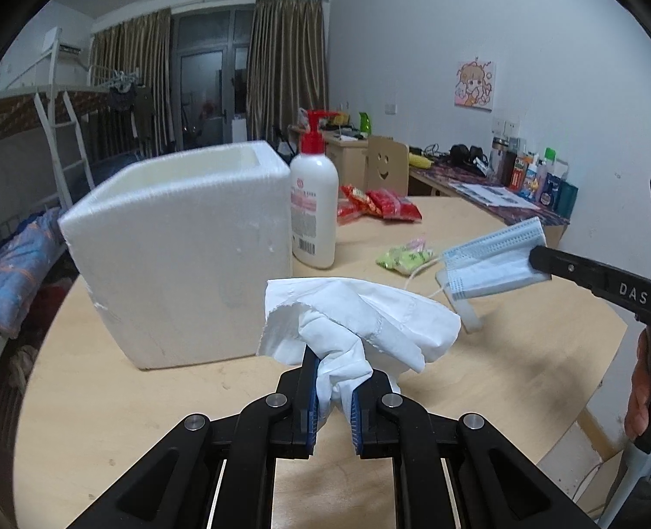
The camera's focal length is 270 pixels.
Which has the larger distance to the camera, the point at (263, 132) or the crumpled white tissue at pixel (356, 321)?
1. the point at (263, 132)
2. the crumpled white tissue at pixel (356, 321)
1
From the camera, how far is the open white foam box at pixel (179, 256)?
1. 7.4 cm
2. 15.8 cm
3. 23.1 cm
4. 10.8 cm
2
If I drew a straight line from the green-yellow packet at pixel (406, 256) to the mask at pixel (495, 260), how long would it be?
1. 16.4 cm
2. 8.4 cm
1
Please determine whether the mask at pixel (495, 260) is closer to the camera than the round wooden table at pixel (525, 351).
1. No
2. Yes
2
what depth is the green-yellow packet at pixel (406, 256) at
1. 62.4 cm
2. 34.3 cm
2
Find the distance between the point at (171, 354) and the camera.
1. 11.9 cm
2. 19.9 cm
2
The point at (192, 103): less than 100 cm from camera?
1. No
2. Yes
1
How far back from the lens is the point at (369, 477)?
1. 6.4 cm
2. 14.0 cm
2
